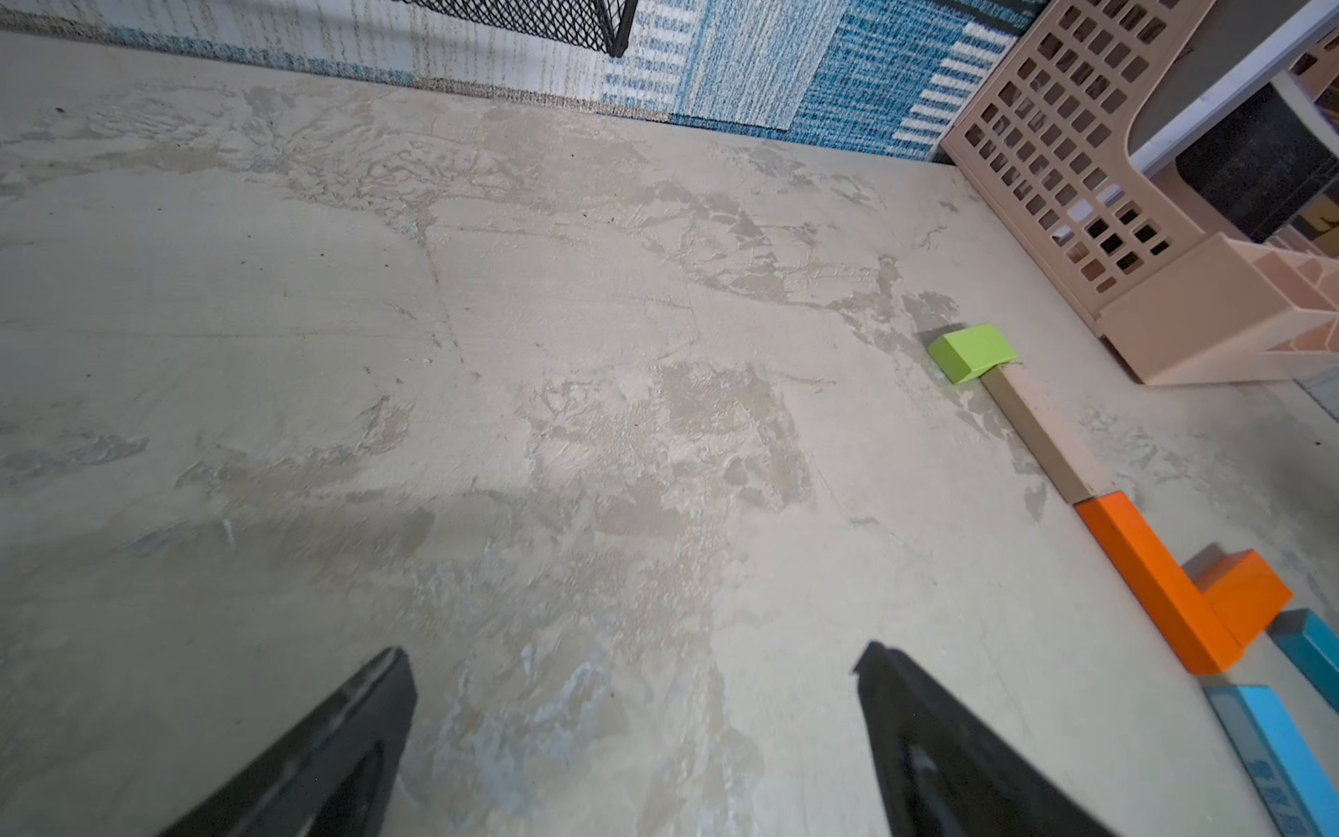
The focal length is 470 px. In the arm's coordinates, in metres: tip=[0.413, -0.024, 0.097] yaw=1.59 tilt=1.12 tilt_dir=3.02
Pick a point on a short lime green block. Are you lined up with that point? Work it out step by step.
Short lime green block: at (969, 350)
Going straight down, the gripper lands at: (587, 712)
Gap right in the picture: about 0.236 m
Gap up in the picture: about 0.196 m
Picture right, in the arm's axes = (cos(yaw), sin(yaw)) = (cos(1.59), sin(1.59)) = (-0.019, 1.000)
Picture up, in the arm's axes = (-sin(yaw), cos(yaw)) = (-1.000, -0.019)
Move = gap right * picture right + gap up * picture up = 0.236 * (-0.019, 1.000) + 0.196 * (-1.000, -0.019) = (-0.200, 0.232) m
Target = tip + move = (0.413, -0.024) + (-0.200, 0.232) = (0.213, 0.208) m
Distance to move = sqrt((-0.200)^2 + 0.232^2) = 0.306 m
Lined up (within 0.02 m)? 0.306 >= 0.02, so no
